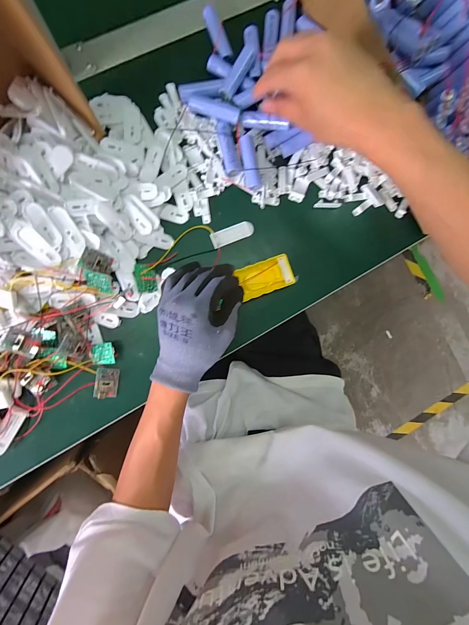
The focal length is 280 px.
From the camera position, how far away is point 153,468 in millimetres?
328

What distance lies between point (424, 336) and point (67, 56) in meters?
1.432

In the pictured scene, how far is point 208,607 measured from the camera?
0.221 m

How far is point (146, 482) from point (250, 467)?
13.4cm

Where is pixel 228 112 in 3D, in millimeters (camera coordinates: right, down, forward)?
(-8, -261, 359)

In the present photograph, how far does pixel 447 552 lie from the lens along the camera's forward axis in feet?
0.626

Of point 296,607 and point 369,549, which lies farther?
point 369,549

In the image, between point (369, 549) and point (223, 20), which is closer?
point (369, 549)

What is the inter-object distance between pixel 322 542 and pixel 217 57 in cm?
55.2

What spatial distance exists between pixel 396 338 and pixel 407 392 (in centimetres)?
24.4

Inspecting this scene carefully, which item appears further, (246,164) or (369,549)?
(246,164)

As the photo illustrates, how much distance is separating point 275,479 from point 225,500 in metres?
0.083

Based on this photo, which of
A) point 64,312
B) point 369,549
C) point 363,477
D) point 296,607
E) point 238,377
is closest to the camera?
point 296,607

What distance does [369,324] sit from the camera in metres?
1.191

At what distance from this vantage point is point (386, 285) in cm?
120.2

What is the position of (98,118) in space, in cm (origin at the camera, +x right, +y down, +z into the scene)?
(-16.5, -23.6, 33.6)

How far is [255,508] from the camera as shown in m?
0.349

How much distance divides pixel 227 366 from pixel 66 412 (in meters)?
0.246

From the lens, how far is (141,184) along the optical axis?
0.335 m

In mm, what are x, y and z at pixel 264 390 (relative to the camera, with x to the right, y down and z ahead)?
(50, 127, 449)

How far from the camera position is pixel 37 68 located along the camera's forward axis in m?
0.267

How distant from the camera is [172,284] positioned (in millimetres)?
323

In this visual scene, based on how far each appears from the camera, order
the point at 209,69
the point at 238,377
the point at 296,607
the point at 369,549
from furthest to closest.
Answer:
1. the point at 238,377
2. the point at 209,69
3. the point at 369,549
4. the point at 296,607
